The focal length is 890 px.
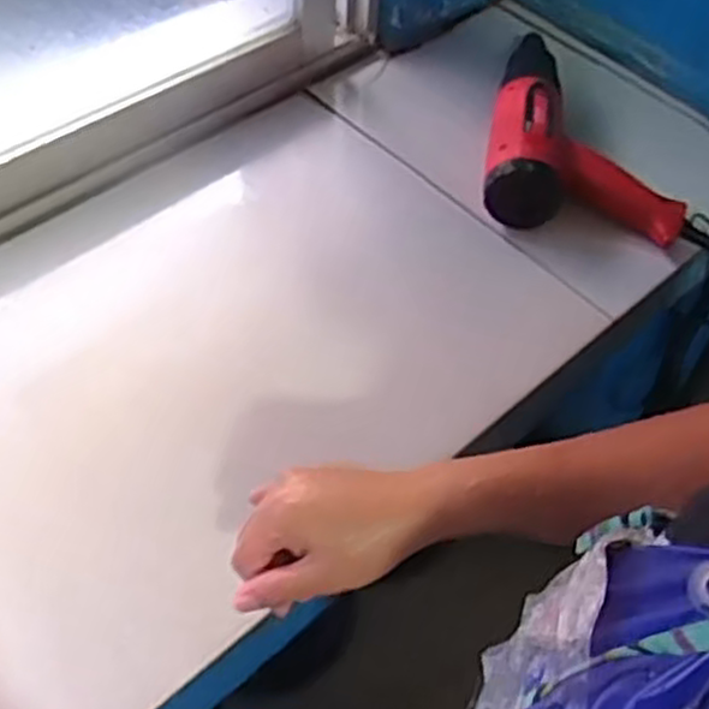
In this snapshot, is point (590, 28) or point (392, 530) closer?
point (392, 530)

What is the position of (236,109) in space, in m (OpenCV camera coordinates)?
(-0.118, -0.244, 0.897)

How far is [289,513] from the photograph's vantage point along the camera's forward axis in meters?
0.486

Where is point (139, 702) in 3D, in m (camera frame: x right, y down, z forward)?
(-0.137, 0.223, 0.576)

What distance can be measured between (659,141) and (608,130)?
5.5 cm

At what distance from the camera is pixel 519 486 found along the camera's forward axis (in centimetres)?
49.0

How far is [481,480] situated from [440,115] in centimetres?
52.3

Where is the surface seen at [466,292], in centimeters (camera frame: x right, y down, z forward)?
(10.2, -5.6, 79.9)

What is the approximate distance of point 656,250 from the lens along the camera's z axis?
2.706ft

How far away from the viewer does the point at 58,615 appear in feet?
2.026

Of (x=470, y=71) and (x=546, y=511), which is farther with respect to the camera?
(x=470, y=71)

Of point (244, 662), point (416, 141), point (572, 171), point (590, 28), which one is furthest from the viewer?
point (590, 28)

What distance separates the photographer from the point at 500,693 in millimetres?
420

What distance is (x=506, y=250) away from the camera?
0.827 meters

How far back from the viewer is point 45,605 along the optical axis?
24.55 inches

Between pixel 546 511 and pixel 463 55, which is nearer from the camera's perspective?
pixel 546 511

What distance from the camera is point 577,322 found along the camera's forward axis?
78.2 cm

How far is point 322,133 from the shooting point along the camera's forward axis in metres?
0.905

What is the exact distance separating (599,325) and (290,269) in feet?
0.909

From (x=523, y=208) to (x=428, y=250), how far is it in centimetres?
9.4

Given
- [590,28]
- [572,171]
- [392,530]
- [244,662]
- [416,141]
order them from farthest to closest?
[590,28] → [416,141] → [572,171] → [244,662] → [392,530]

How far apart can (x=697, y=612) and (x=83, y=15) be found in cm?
66.7

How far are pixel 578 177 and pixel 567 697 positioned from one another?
587 millimetres
